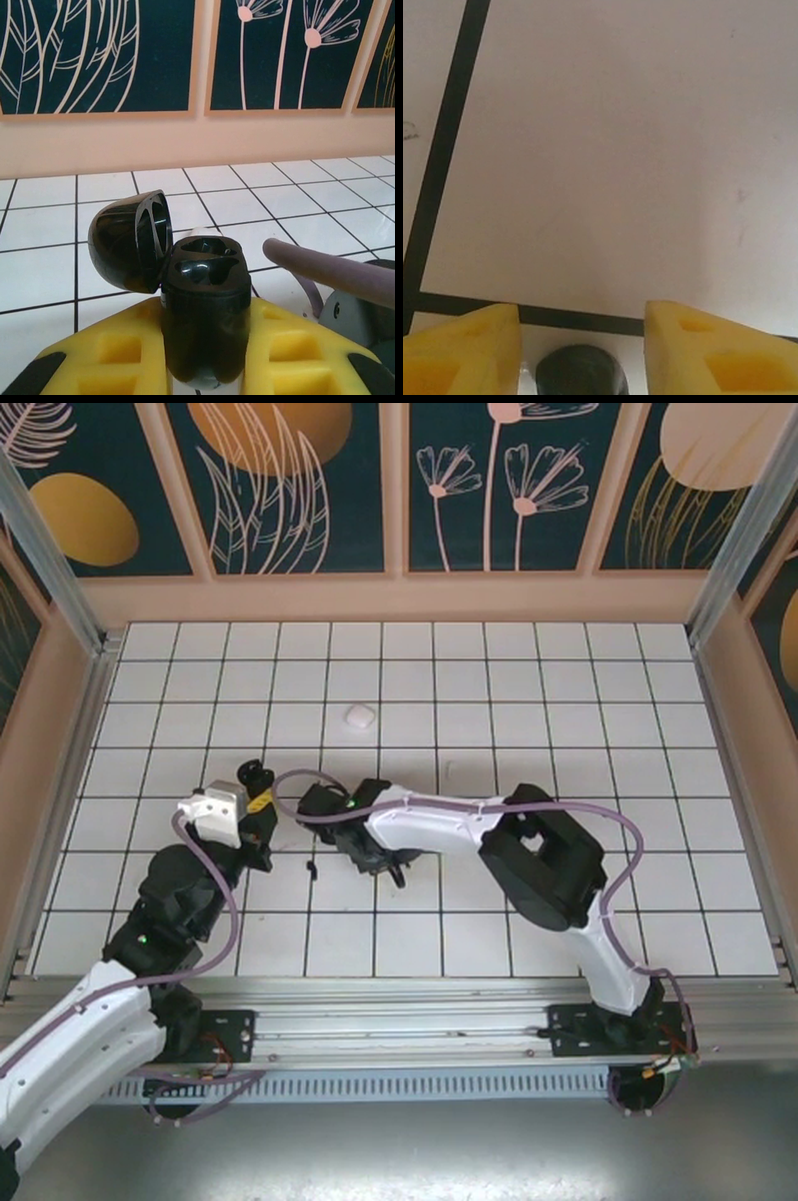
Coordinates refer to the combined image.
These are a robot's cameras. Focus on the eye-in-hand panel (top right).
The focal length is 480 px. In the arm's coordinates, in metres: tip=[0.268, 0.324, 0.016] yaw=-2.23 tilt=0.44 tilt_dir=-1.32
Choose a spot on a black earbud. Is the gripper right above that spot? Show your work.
Black earbud: pixel (581, 389)
Spot straight below the gripper: (575, 315)
Error right in the picture: about -0.001 m
Error up in the picture: about -0.012 m
Picture right, in the arm's axes = (cos(yaw), sin(yaw)) = (cos(-2.23), sin(-2.23)) = (-0.612, -0.790)
Picture up, in the arm's axes = (-sin(yaw), cos(yaw)) = (0.790, -0.612)
Move = error right * picture right + error up * picture up = -0.001 * (-0.612, -0.790) + (-0.012) * (0.790, -0.612) = (-0.009, 0.008) m
New position = tip + move = (0.268, 0.324) + (-0.009, 0.008) = (0.259, 0.332) m
Length of the move = sqrt((-0.009)^2 + 0.008^2) = 0.012 m
Lined up (within 0.02 m)? 0.012 < 0.02, so yes
